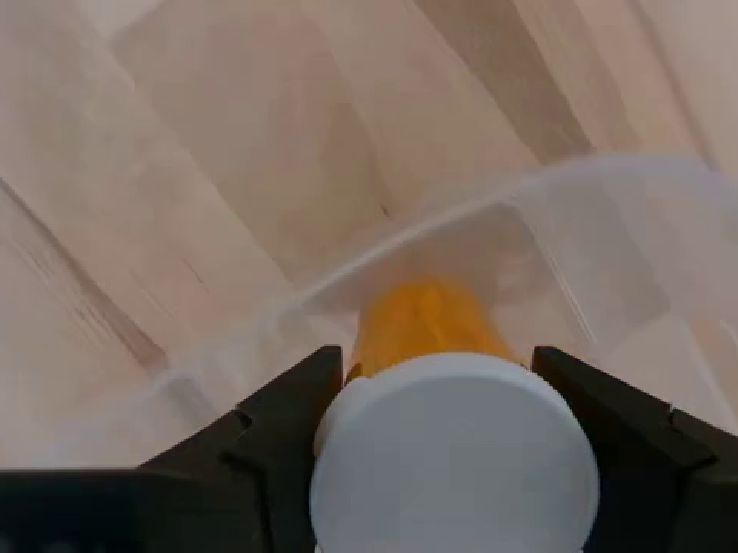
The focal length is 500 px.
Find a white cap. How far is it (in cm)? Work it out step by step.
Location: (455, 470)
Opposite edges: (315, 453), (592, 453)
Apparent size = 592 - 315 = 277 px
True size: about 4.4 cm
Depth = focal length * true size / apparent size = 500 * 4.4 / 277 = 7.9 cm
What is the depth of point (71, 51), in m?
0.13
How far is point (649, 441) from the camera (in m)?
0.07
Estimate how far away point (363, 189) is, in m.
0.14
